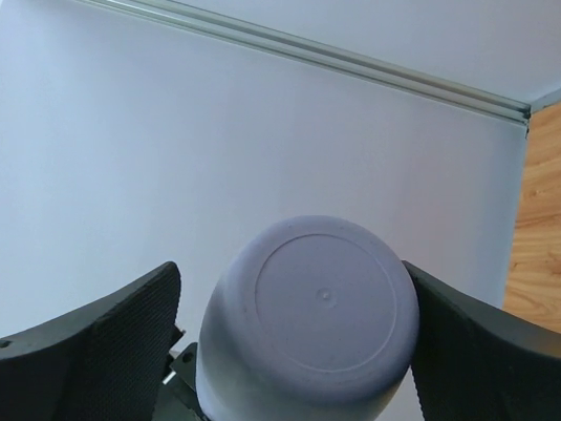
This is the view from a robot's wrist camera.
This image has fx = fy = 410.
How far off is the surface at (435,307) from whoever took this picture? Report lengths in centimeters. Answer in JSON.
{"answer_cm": 10.9}
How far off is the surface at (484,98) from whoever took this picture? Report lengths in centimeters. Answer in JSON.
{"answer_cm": 75.5}
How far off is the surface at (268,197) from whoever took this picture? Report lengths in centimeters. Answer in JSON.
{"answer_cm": 71.0}
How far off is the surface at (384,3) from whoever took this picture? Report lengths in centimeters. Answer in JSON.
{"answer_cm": 58.3}
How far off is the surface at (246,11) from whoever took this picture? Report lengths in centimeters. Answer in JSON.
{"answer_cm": 67.9}
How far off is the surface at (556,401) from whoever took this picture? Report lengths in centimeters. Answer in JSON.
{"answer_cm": 5.9}
